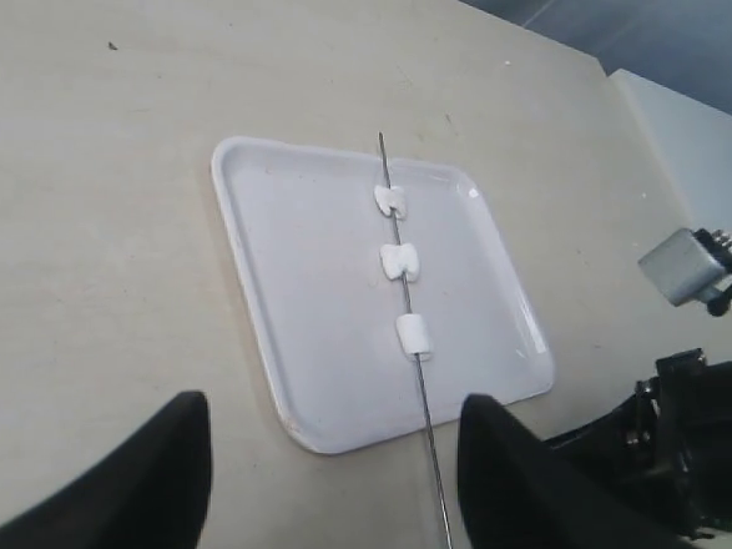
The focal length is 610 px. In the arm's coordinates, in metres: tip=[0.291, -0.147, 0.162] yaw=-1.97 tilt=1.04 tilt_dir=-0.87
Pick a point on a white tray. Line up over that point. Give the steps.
White tray: pixel (309, 287)
Going straight down, the gripper lands at: (65, 527)
Offset right in the image ≈ 0.112 m
Offset up in the image ≈ 0.138 m
Image right, in the arm's axes = (cos(yaw), sin(yaw)) = (cos(-1.97), sin(-1.97)) = (-0.389, -0.921)
Image up, in the arm's axes = (-sin(yaw), cos(yaw)) = (0.921, -0.389)
Move = offset right · image right + offset up · image up = 0.112 · (-0.389, -0.921) + 0.138 · (0.921, -0.389) = (0.084, -0.157) m
Target = tip + move = (0.291, -0.147) + (0.084, -0.157) = (0.375, -0.304) m
Length of the move = √(0.084² + (-0.157)²) = 0.178 m
Already lined up (within 0.02 m)? 0.178 ≥ 0.02, so no
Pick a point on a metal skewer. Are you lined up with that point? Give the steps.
Metal skewer: pixel (434, 463)
Going straight down, the gripper lands at: (65, 527)
Offset right in the image ≈ 0.200 m
Offset up in the image ≈ 0.048 m
Image right, in the arm's axes = (cos(yaw), sin(yaw)) = (cos(-1.97), sin(-1.97)) = (-0.389, -0.921)
Image up, in the arm's axes = (-sin(yaw), cos(yaw)) = (0.921, -0.389)
Move = offset right · image right + offset up · image up = 0.200 · (-0.389, -0.921) + 0.048 · (0.921, -0.389) = (-0.034, -0.203) m
Target = tip + move = (0.291, -0.147) + (-0.034, -0.203) = (0.257, -0.350) m
Length of the move = √((-0.034)² + (-0.203)²) = 0.206 m
Lined up (within 0.02 m)? 0.206 ≥ 0.02, so no
